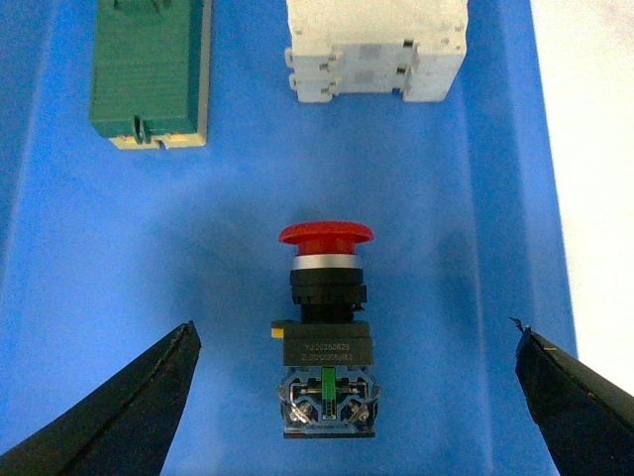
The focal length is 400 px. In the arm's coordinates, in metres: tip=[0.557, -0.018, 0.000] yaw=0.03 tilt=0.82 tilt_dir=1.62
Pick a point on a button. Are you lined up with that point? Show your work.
Button: at (325, 341)
Going straight down, the gripper lands at: (340, 337)
Gap right in the image ≈ -0.006 m
Gap up in the image ≈ -0.001 m
Image right, in the arm's axes = (cos(yaw), sin(yaw)) = (cos(0.03), sin(0.03)) = (1.000, 0.030)
Image up, in the arm's axes = (-sin(yaw), cos(yaw)) = (-0.030, 1.000)
Move = gap right × image right + gap up × image up = -0.006 × (1.000, 0.030) + (-0.001) × (-0.030, 1.000) = (-0.006, -0.001) m
Goal = tip + move = (0.557, -0.018) + (-0.006, -0.001) = (0.551, -0.019) m
Length of the move = √((-0.006)² + (-0.001)²) = 0.006 m
Lined up (within 0.02 m)? 0.006 < 0.02, so yes
